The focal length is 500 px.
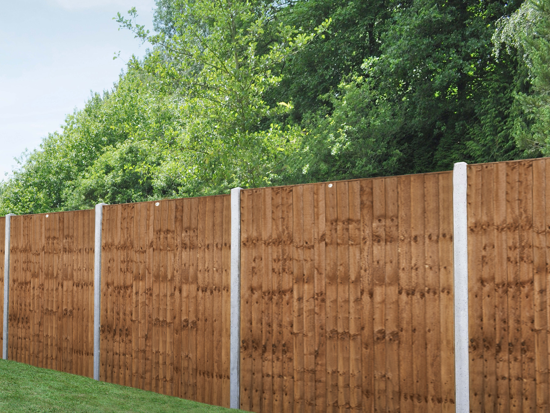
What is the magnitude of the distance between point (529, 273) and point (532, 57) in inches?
362

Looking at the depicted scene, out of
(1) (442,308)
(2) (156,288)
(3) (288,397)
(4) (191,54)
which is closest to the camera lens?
(1) (442,308)

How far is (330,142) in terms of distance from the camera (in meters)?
13.9

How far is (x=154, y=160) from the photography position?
15.4 metres

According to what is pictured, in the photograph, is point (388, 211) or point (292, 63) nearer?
point (388, 211)

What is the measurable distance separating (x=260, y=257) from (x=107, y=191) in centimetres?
1759

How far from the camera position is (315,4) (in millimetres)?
17168

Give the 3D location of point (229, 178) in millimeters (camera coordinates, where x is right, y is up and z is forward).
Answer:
(-1095, 675, 11992)

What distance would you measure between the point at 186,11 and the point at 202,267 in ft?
29.5

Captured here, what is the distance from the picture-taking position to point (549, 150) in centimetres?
1022

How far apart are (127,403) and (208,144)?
7.72 m

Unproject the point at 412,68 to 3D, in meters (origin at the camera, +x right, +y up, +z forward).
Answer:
(4.10, 4.11, 14.85)

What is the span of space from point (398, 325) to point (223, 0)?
33.2 ft

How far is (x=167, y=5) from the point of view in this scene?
87.5 ft

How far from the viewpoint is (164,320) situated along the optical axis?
477cm

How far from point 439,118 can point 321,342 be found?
13.4 metres

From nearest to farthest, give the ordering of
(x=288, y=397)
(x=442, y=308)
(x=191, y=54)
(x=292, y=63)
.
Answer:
(x=442, y=308)
(x=288, y=397)
(x=191, y=54)
(x=292, y=63)

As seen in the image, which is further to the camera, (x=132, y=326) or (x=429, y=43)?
(x=429, y=43)

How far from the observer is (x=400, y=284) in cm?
349

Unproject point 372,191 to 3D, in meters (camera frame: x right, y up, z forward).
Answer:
(0.71, 0.11, 3.62)

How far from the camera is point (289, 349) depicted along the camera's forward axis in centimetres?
395

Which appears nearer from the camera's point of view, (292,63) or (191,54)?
(191,54)

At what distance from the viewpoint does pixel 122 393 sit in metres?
4.69
